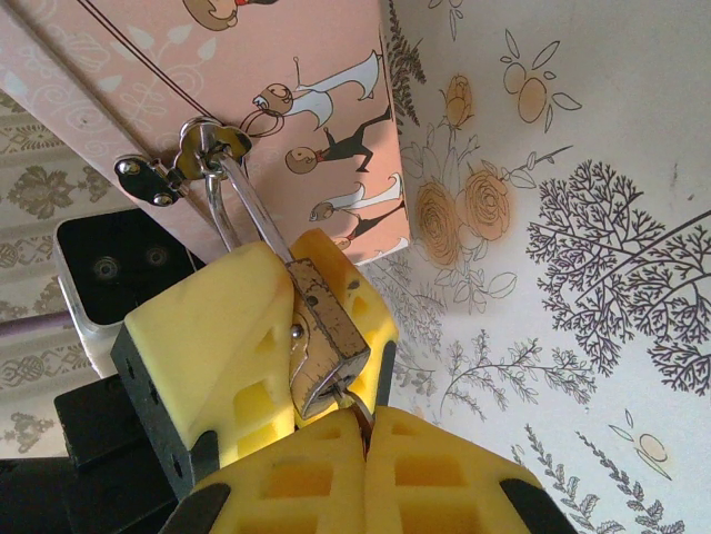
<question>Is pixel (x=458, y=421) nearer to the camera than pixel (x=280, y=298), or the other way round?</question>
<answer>Pixel (x=280, y=298)</answer>
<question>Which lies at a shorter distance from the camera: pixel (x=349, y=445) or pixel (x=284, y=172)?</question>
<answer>Pixel (x=349, y=445)</answer>
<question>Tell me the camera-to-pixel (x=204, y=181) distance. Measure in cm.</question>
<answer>13.1 cm</answer>
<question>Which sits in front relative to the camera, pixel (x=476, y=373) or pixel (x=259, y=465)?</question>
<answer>Pixel (x=259, y=465)</answer>
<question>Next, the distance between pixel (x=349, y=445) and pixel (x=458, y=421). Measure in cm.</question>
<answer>17.0 cm</answer>
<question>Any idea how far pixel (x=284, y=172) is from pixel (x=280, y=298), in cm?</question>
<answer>6.9 cm</answer>
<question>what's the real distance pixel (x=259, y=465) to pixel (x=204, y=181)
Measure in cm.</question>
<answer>9.0 cm</answer>
